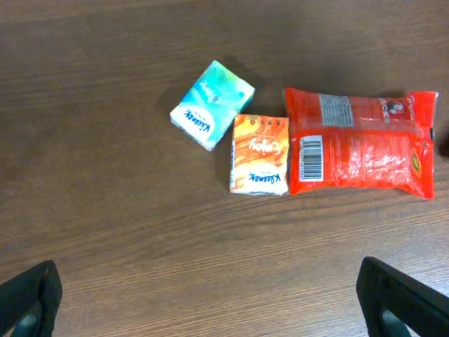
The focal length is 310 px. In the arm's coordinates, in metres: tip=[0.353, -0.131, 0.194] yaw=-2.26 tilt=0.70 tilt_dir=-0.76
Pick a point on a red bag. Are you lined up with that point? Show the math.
Red bag: pixel (361, 137)
Where the gripper would land if lowered vertically: (195, 255)
Gap right in the image: about 0.156 m
Gap up in the image: about 0.112 m
Image right, in the arm's axes = (cos(yaw), sin(yaw)) = (cos(-2.26), sin(-2.26)) = (-0.636, -0.772)
Image up, in the arm's axes = (-sin(yaw), cos(yaw)) = (0.772, -0.636)
Move = gap right * image right + gap up * image up = 0.156 * (-0.636, -0.772) + 0.112 * (0.772, -0.636) = (-0.013, -0.192) m
Goal = tip + move = (0.353, -0.131) + (-0.013, -0.192) = (0.340, -0.323) m
Distance to move = sqrt((-0.013)^2 + (-0.192)^2) = 0.192 m
Lined up (within 0.02 m)? 0.192 >= 0.02, so no
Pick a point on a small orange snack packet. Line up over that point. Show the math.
Small orange snack packet: pixel (261, 132)
Where the gripper would land if lowered vertically: (195, 255)
Gap right in the image: about 0.059 m
Gap up in the image: about 0.115 m
Image right, in the arm's axes = (cos(yaw), sin(yaw)) = (cos(-2.26), sin(-2.26)) = (-0.636, -0.772)
Image up, in the arm's axes = (-sin(yaw), cos(yaw)) = (0.772, -0.636)
Move = gap right * image right + gap up * image up = 0.059 * (-0.636, -0.772) + 0.115 * (0.772, -0.636) = (0.051, -0.119) m
Goal = tip + move = (0.353, -0.131) + (0.051, -0.119) = (0.404, -0.250) m
Distance to move = sqrt(0.051^2 + (-0.119)^2) = 0.129 m
Lined up before the move (within 0.02 m)? 0.129 >= 0.02, so no
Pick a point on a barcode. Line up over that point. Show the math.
Barcode: pixel (311, 141)
Where the gripper would land if lowered vertically: (195, 255)
Gap right in the image: about 0.106 m
Gap up in the image: about 0.107 m
Image right, in the arm's axes = (cos(yaw), sin(yaw)) = (cos(-2.26), sin(-2.26)) = (-0.636, -0.772)
Image up, in the arm's axes = (-sin(yaw), cos(yaw)) = (0.772, -0.636)
Move = gap right * image right + gap up * image up = 0.106 * (-0.636, -0.772) + 0.107 * (0.772, -0.636) = (0.015, -0.150) m
Goal = tip + move = (0.353, -0.131) + (0.015, -0.150) = (0.368, -0.281) m
Distance to move = sqrt(0.015^2 + (-0.150)^2) = 0.151 m
Lined up before the move (within 0.02 m)? 0.151 >= 0.02, so no
